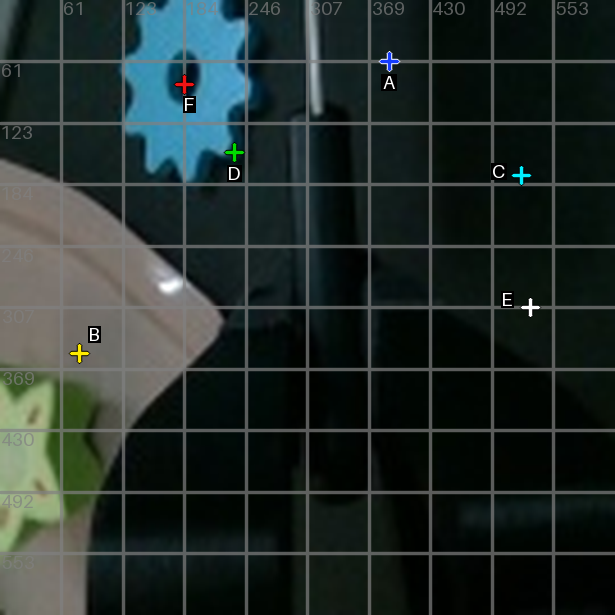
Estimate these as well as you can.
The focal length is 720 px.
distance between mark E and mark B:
14.9 centimeters.
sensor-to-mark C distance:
18.1 centimeters.
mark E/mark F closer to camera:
Mark E.
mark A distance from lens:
19.6 centimeters.
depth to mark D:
21.4 centimeters.
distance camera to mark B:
24.5 centimeters.
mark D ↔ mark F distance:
2.9 centimeters.
